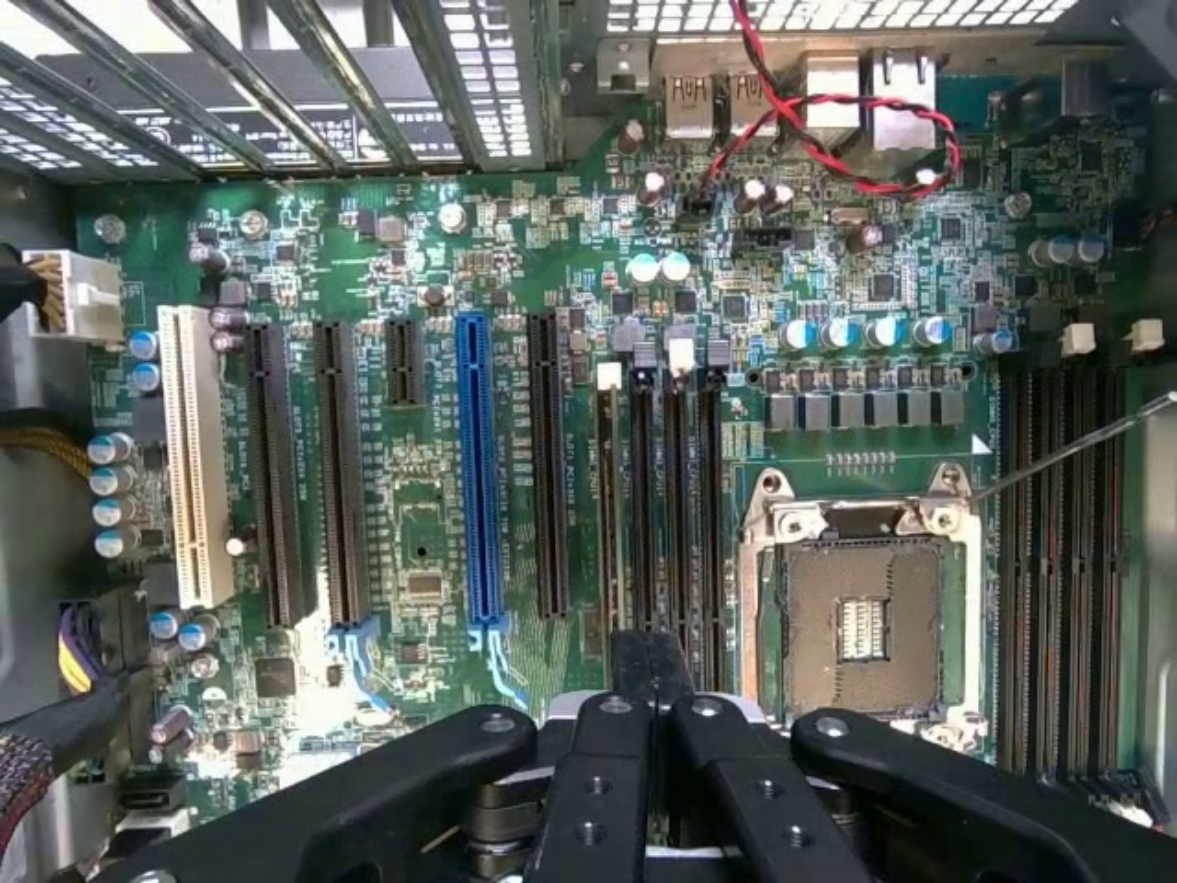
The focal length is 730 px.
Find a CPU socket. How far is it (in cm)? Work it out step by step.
Location: (861, 617)
Edge pixels: (740, 596), (981, 592)
Size in the image = sqrt((981 - 740)^2 + (596 - 592)^2) = 241 px
Actual size: about 7.8 cm
Depth = focal length * actual size / size in the image = 730 * 7.8 / 241 = 23.6 cm
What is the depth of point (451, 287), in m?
0.217
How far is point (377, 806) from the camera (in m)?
0.084
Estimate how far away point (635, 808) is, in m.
0.081
